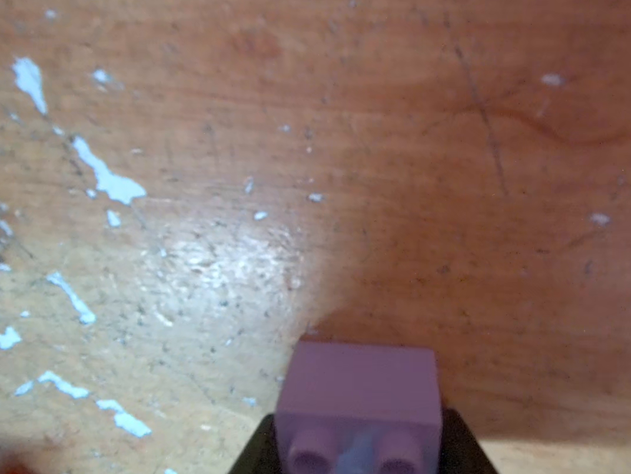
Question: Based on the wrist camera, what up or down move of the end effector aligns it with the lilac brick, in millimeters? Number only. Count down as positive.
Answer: -20

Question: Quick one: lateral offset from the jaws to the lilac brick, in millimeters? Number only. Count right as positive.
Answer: -1

